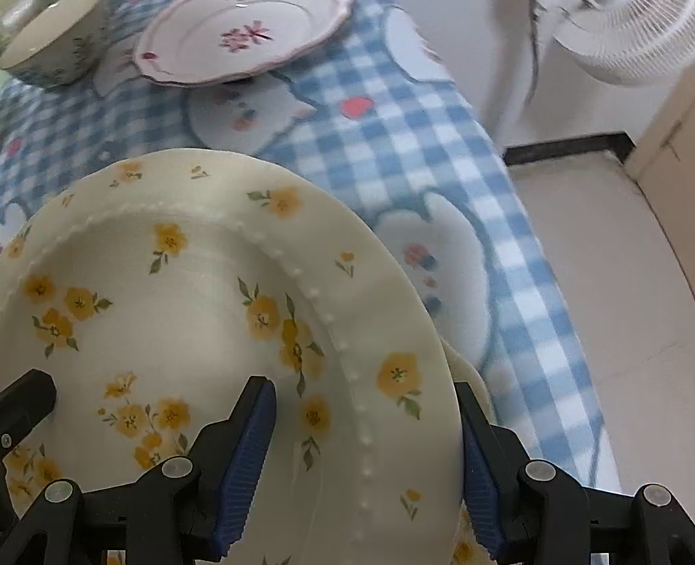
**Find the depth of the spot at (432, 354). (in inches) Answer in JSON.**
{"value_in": 3.9}

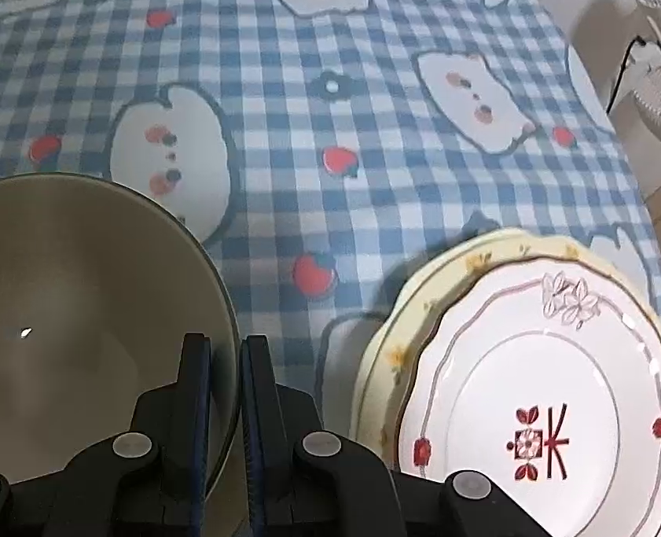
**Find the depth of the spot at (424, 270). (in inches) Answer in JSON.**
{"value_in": 9.1}

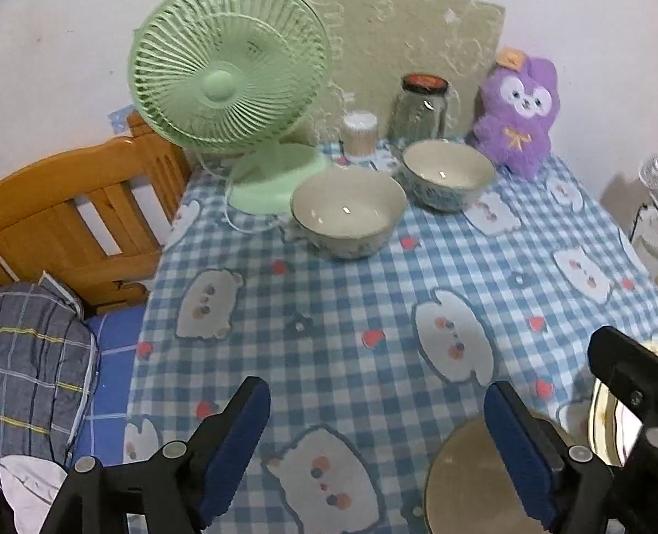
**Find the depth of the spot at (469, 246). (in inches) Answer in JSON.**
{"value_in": 15.9}

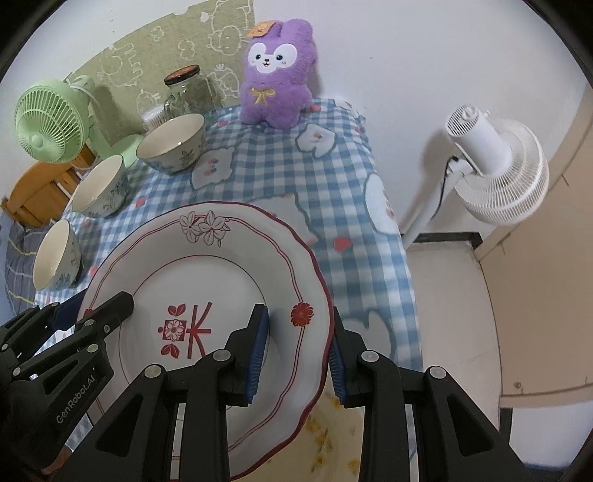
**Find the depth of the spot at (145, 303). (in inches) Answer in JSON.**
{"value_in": 5.5}

